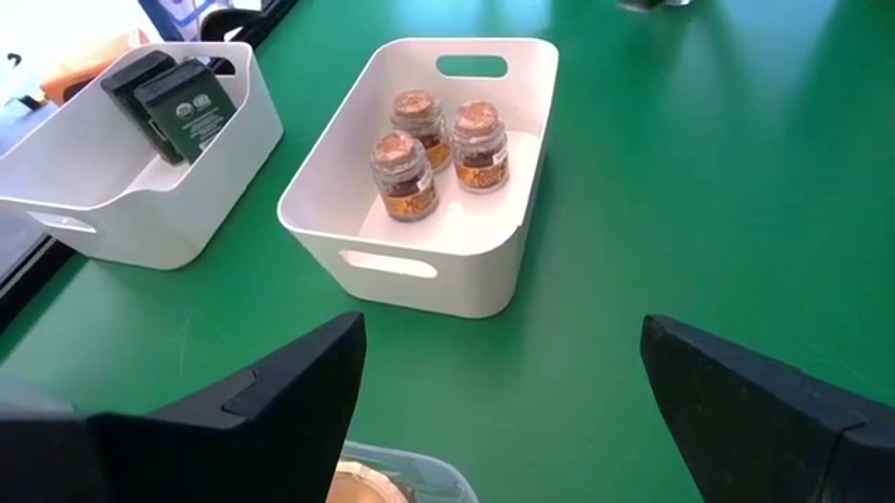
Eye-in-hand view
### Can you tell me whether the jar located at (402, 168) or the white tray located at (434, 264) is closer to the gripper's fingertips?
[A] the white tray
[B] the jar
A

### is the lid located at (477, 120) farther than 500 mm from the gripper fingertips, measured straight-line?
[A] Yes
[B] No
B

